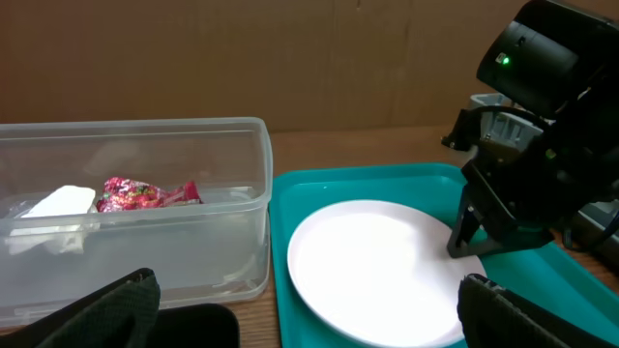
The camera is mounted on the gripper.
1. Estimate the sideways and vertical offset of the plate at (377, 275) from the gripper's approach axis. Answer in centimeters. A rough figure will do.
7cm right, 15cm down
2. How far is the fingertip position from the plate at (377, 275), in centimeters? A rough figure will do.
~23cm
